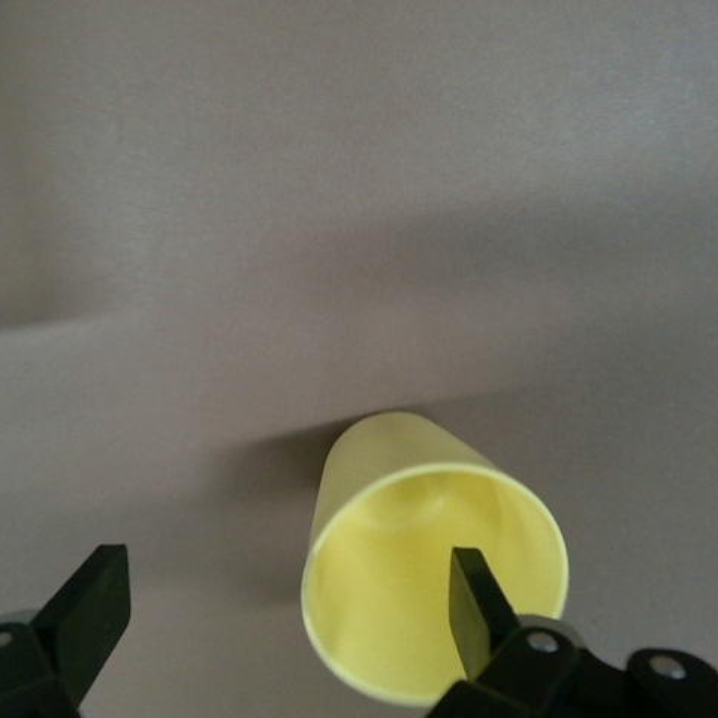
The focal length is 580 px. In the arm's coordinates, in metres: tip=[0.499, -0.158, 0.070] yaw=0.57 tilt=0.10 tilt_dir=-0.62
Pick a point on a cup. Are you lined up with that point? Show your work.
Cup: at (407, 494)
Going straight down, the gripper lands at: (292, 479)
Error right in the image ≈ 0.048 m
Error up in the image ≈ -0.007 m
Image right, in the arm's axes = (cos(yaw), sin(yaw)) = (cos(0.57), sin(0.57)) = (0.842, 0.540)
Image up, in the arm's axes = (-sin(yaw), cos(yaw)) = (-0.540, 0.842)
Move = error right * image right + error up * image up = 0.048 * (0.842, 0.540) + (-0.007) * (-0.540, 0.842) = (0.044, 0.020) m
Goal = tip + move = (0.499, -0.158) + (0.044, 0.020) = (0.543, -0.138) m
Length of the move = sqrt(0.044^2 + 0.020^2) = 0.048 m
Lined up (within 0.02 m)? 0.048 >= 0.02, so no
